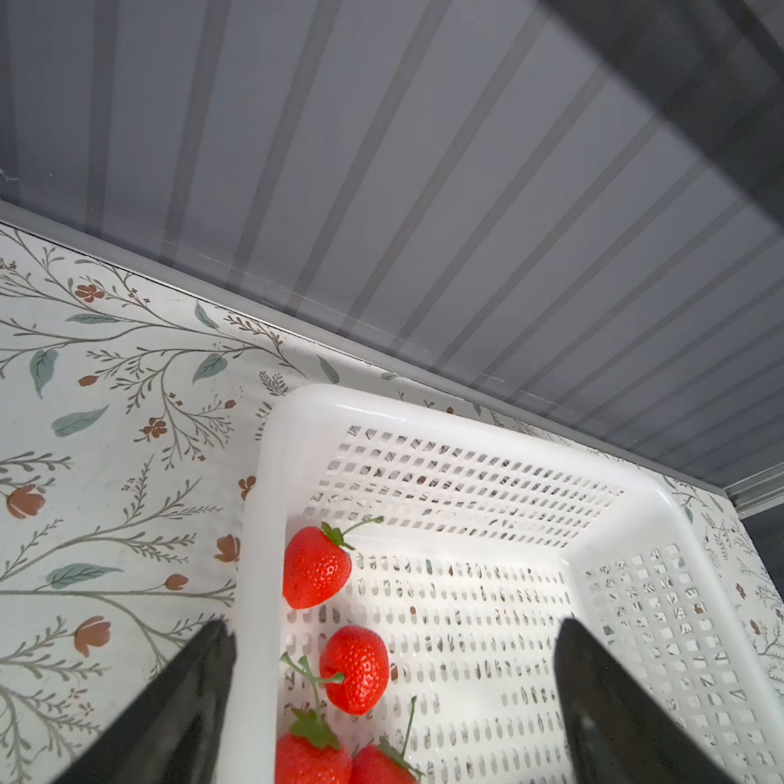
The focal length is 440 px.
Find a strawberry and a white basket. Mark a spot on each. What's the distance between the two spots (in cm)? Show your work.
Strawberry: at (353, 657), depth ~ 23.3 cm
White basket: at (528, 532), depth ~ 35.5 cm
Difference across the image ~ 13.3 cm
Depth difference = 35.5 - 23.3 = 12.2 cm
Distance = sqrt(difference across the image**2 + depth difference**2) = sqrt(13.3**2 + 12.2**2) = 18.0 cm
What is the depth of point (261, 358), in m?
0.357
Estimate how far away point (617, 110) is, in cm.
30.5
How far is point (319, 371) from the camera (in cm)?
38.2
